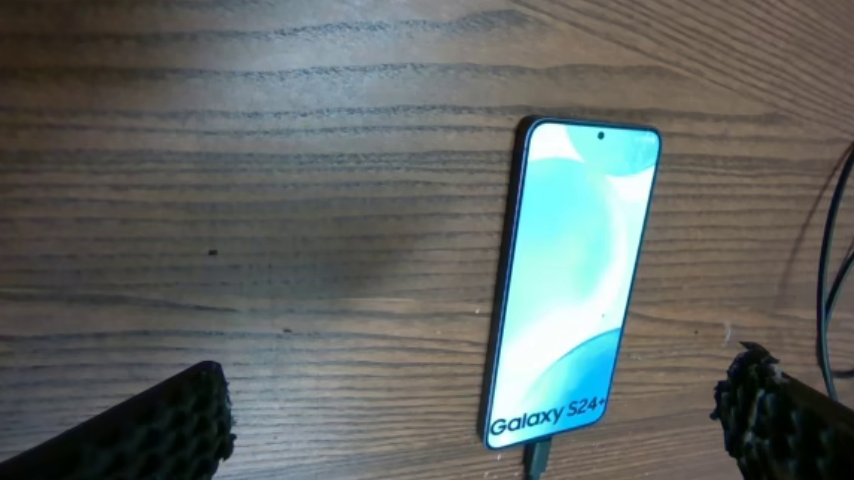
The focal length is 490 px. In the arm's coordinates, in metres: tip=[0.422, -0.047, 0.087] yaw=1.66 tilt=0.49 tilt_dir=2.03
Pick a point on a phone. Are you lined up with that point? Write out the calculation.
Phone: pixel (586, 161)
Spot straight below the gripper: (343, 242)
Gap right in the image ≈ 0.102 m
Gap up in the image ≈ 0.024 m
Image right, in the arm's axes = (cos(yaw), sin(yaw)) = (cos(1.66), sin(1.66)) = (-0.089, 0.996)
Image up, in the arm's axes = (-sin(yaw), cos(yaw)) = (-0.996, -0.089)
Move = gap right × image right + gap up × image up = 0.102 × (-0.089, 0.996) + 0.024 × (-0.996, -0.089) = (-0.033, 0.099) m
Target = tip + move = (0.422, -0.047) + (-0.033, 0.099) = (0.389, 0.052) m
Length of the move = √((-0.033)² + 0.099²) = 0.104 m
Lined up (within 0.02 m)? 0.104 ≥ 0.02, so no
